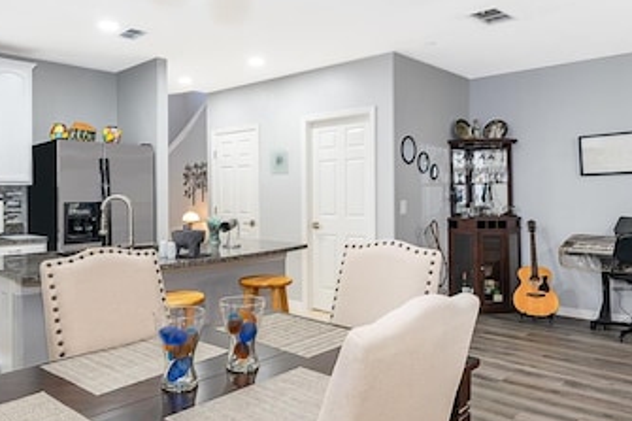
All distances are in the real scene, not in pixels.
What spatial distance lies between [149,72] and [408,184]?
277 centimetres

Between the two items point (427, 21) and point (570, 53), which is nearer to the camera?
point (427, 21)

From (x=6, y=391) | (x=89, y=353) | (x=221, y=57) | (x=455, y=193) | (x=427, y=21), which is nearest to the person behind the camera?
(x=6, y=391)

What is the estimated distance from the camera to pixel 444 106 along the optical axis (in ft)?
19.3

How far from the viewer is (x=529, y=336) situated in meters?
4.87

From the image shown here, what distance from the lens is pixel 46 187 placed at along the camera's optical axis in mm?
4507

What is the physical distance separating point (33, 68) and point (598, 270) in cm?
567

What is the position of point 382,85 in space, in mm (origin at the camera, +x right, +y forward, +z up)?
(605, 5114, 1183)

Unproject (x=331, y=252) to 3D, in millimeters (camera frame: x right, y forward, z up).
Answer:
(136, 5648, -440)

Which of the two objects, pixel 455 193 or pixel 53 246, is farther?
pixel 455 193

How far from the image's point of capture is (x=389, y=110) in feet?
16.6

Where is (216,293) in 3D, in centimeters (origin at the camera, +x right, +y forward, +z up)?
(-71, 367, -58)

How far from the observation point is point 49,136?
4871mm

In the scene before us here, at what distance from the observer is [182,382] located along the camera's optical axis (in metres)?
1.40

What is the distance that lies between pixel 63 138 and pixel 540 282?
4.69 m

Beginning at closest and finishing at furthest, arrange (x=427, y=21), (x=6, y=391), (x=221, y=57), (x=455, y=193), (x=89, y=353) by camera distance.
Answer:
(x=6, y=391) < (x=89, y=353) < (x=427, y=21) < (x=221, y=57) < (x=455, y=193)

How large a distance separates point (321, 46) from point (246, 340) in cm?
372

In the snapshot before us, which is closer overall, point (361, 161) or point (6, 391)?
point (6, 391)

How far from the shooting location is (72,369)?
5.08 ft

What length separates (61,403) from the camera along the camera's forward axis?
130 centimetres

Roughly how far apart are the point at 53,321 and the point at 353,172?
394 cm

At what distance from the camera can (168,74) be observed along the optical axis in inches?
217

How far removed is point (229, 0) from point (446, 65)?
282 centimetres
